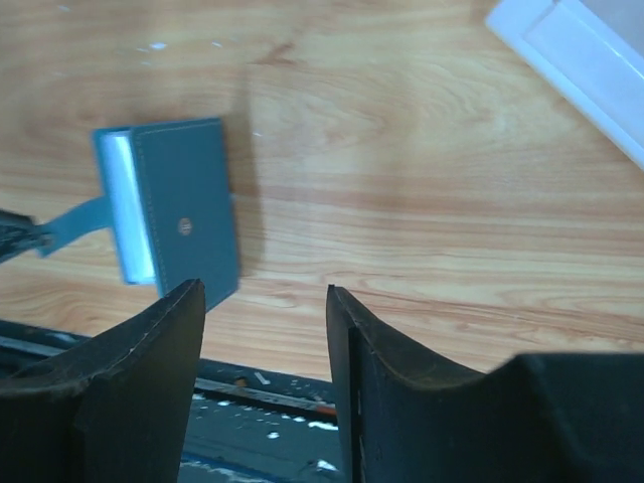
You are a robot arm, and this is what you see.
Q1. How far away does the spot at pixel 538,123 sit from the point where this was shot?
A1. ~21.5 centimetres

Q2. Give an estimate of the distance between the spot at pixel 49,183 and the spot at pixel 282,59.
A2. ~19.4 centimetres

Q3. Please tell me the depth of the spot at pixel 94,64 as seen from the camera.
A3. ~25.7 centimetres

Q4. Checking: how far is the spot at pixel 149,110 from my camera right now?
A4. ~25.8 centimetres

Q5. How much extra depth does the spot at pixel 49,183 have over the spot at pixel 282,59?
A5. ~6.2 centimetres

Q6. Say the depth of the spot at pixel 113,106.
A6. ~26.3 centimetres

